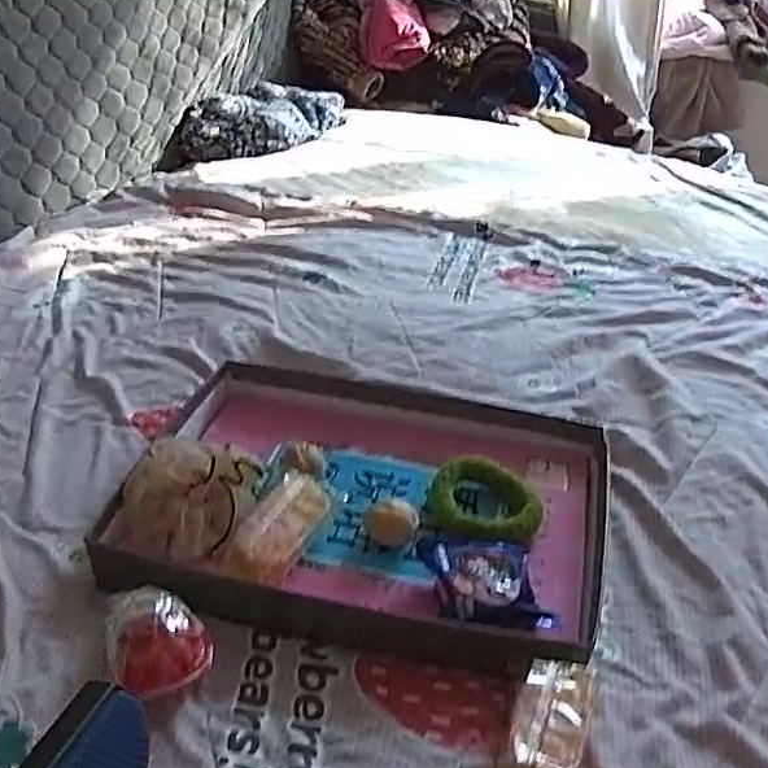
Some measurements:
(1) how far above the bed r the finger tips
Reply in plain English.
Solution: The drop is 227 mm.
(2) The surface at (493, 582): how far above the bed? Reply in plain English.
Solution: Its height is 19 mm.
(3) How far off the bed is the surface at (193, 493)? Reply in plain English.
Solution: It's 17 mm up.
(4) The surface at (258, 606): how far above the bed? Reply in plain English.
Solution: It's 0 mm up.
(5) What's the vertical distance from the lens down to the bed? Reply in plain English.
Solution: The camera is at 329 mm.
